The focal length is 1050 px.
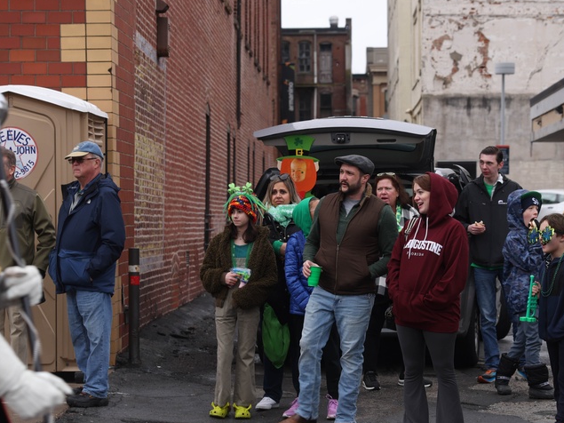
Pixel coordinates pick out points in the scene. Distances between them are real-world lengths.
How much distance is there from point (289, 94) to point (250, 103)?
14420 mm

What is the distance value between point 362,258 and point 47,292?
2.99 metres

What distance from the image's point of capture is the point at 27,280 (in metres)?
2.84

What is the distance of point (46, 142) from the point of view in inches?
347

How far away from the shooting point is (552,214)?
285 inches

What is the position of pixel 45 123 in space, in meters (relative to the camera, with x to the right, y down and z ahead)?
(-1.98, -0.73, 8.81)

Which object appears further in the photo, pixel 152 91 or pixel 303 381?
pixel 152 91

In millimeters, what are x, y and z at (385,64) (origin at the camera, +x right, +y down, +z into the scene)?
(7428, -10605, 76450)

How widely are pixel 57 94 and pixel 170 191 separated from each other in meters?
5.17

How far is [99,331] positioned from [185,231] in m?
7.70

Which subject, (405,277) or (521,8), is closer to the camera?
(405,277)

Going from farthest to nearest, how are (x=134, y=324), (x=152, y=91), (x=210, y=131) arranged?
(x=210, y=131), (x=152, y=91), (x=134, y=324)

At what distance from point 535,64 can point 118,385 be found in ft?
107

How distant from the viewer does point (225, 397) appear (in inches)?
307

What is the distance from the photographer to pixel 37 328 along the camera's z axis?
28.8 ft

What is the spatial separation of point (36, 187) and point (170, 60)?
5182 millimetres

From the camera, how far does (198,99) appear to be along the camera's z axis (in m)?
16.9

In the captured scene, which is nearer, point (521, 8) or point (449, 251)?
point (449, 251)

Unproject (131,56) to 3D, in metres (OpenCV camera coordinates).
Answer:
(-1.53, -1.57, 10.69)

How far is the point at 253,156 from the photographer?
2873 cm

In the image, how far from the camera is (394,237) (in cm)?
732

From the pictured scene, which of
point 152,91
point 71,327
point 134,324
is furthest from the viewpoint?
point 152,91

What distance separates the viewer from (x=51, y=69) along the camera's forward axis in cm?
971
